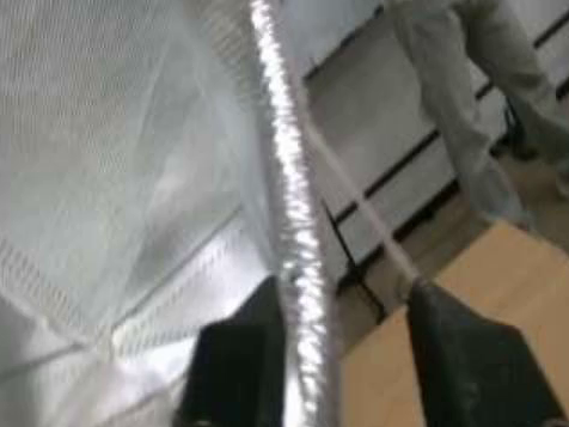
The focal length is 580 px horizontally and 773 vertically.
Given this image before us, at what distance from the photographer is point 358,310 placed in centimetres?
262.7

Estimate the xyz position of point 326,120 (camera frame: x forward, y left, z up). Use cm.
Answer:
(275.6, -19.8, 31.9)

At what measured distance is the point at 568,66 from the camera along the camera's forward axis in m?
2.884

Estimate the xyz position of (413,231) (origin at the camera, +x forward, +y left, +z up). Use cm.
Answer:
(290.7, -64.2, -7.1)

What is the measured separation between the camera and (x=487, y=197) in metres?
2.046

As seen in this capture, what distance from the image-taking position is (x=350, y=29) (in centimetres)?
242.9

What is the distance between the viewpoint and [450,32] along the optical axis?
1824 millimetres

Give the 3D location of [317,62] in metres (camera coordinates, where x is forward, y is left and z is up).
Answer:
(2.425, -0.134, 0.453)

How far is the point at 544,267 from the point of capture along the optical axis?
574mm

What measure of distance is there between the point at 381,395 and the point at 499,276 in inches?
6.27

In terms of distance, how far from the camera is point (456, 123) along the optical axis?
1924mm

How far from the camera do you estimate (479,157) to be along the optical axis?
1970mm

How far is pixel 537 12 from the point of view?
2.803 meters
